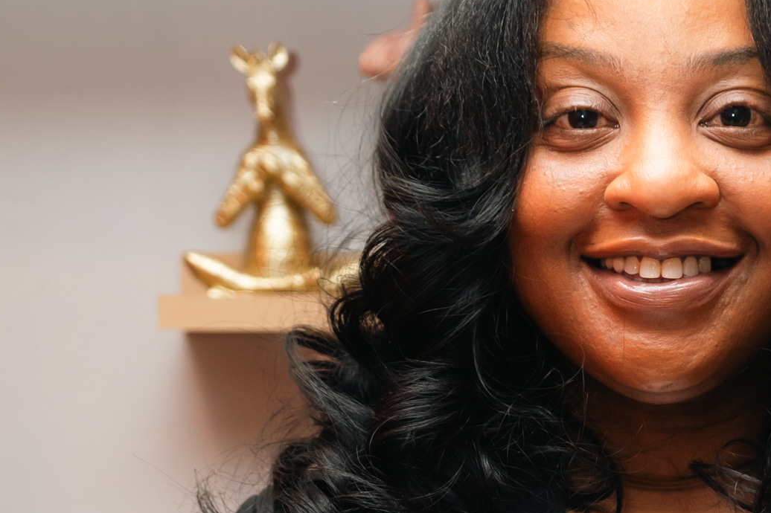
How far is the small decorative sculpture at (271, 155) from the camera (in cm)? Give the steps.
Edge pixels: (280, 44), (246, 292)
True size ≈ 18.9 cm
Size in pixels = √((280 - 246)² + (292 - 44)²) = 250 px
Focal length ≈ 2170 px
Distance from the camera = focal length × true size / size in pixels = 2170 × 18.9 / 250 = 164.1 cm
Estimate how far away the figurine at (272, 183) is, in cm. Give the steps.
Edge pixels: (256, 50), (265, 292)
True size ≈ 18.2 cm
Size in pixels = √((265 - 256)² + (292 - 50)²) = 242 px
Distance from the camera = focal length × true size / size in pixels = 2170 × 18.2 / 242 = 163.2 cm
